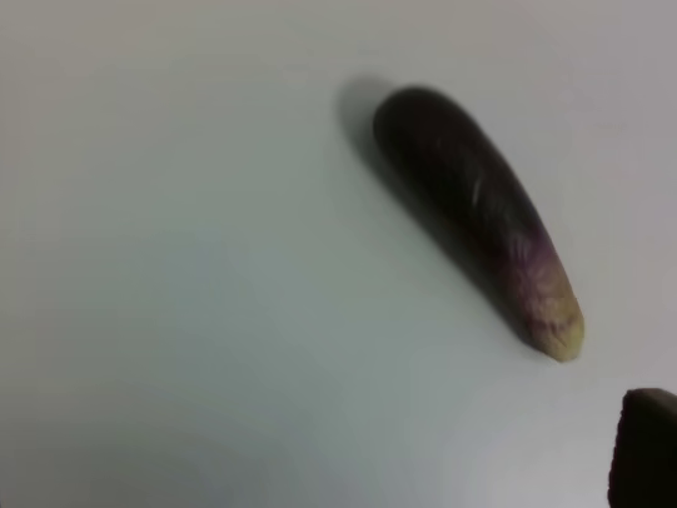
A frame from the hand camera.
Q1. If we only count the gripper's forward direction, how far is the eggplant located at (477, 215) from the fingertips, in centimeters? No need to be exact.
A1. 23

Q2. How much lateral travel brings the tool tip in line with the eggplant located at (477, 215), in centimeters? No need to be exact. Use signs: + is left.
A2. -9

